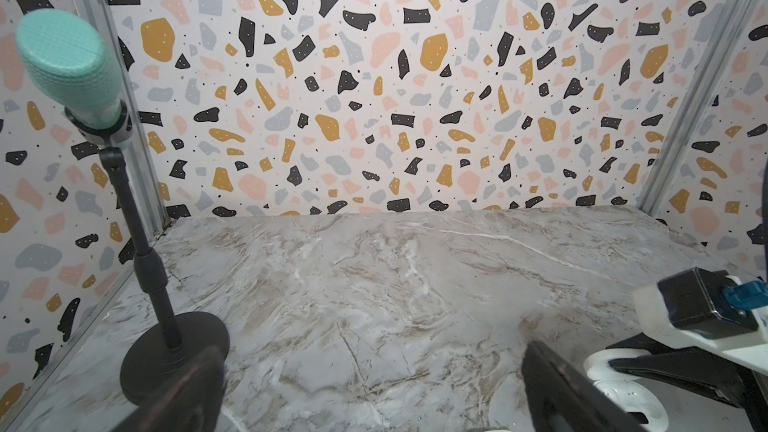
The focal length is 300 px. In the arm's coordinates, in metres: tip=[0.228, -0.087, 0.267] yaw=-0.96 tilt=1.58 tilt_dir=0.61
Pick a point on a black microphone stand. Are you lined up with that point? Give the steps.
Black microphone stand: at (184, 334)
Going straight down, the gripper lands: below the picture
Gap right in the picture ~ -0.224 m
Gap up in the picture ~ 0.215 m
Picture right, in the arm's axes = (cos(yaw), sin(yaw)) = (cos(-0.96), sin(-0.96)) = (0.574, -0.819)
Picture up, in the arm's axes = (-sin(yaw), cos(yaw)) = (0.819, 0.574)
Move = gap right * picture right + gap up * picture up = -0.224 * (0.574, -0.819) + 0.215 * (0.819, 0.574) = (0.048, 0.307) m
New position = tip + move = (0.228, -0.087) + (0.048, 0.307) = (0.276, 0.220) m
Length of the move = sqrt(0.048**2 + 0.307**2) = 0.311 m
Lined up (within 0.02 m)? 0.311 >= 0.02, so no
